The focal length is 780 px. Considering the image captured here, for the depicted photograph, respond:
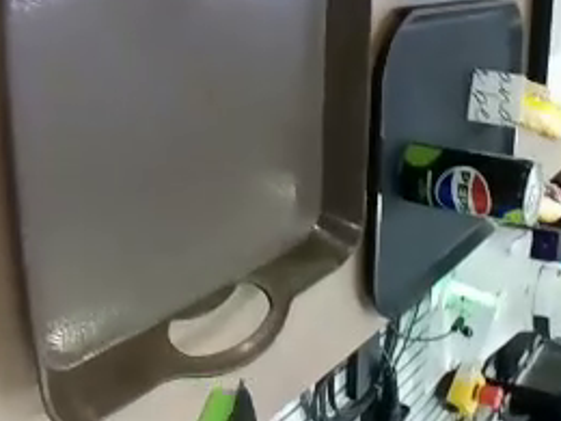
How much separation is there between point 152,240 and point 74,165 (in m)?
0.080

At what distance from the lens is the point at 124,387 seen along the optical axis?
1.366 ft

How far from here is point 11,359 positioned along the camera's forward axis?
0.371 meters

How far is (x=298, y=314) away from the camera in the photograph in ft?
1.873

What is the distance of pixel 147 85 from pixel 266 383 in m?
0.242

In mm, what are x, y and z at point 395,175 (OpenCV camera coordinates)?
(95, -28, 641)

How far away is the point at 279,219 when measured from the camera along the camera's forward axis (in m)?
0.541

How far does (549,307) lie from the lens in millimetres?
1160

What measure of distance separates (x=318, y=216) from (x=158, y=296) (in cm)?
16.6

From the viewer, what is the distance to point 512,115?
2.373ft

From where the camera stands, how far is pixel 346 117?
55.4 centimetres

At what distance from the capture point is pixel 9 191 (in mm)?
352

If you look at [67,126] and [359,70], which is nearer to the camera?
[67,126]

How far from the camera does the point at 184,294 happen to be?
47.5 cm

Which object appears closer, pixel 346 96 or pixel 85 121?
pixel 85 121

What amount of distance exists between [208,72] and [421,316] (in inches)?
31.04

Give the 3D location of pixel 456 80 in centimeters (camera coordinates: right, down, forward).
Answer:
(16.2, -12.0, 70.7)

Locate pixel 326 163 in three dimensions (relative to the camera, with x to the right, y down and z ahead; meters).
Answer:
(0.033, -0.034, 0.567)

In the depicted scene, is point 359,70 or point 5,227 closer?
point 5,227

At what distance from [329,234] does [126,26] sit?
0.250m

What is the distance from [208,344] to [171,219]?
0.306 ft
